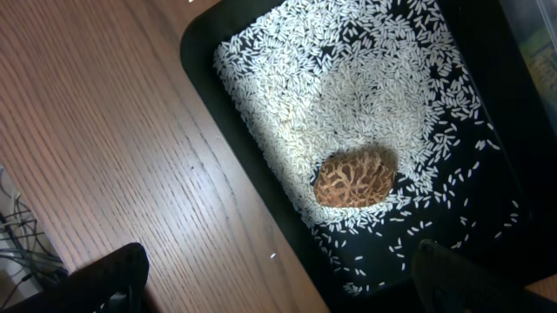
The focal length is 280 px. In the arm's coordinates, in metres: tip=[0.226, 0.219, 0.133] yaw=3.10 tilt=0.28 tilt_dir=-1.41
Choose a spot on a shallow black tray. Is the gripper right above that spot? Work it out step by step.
Shallow black tray: at (519, 256)
Going straight down, the gripper lands at: (289, 168)
Gap right in the picture ≈ 0.185 m
Gap up in the picture ≈ -0.065 m
Picture right, in the arm's axes = (cos(yaw), sin(yaw)) = (cos(3.10), sin(3.10)) = (-0.999, 0.042)
Picture up, in the arm's axes = (-sin(yaw), cos(yaw)) = (-0.042, -0.999)
Move = gap right · picture right + gap up · picture up = 0.185 · (-0.999, 0.042) + (-0.065) · (-0.042, -0.999) = (-0.182, 0.073) m
New position = tip + move = (0.226, 0.219) + (-0.182, 0.073) = (0.044, 0.292) m
Length of the move = √((-0.182)² + 0.073²) = 0.196 m
Lined up (within 0.02 m)? 0.196 ≥ 0.02, so no
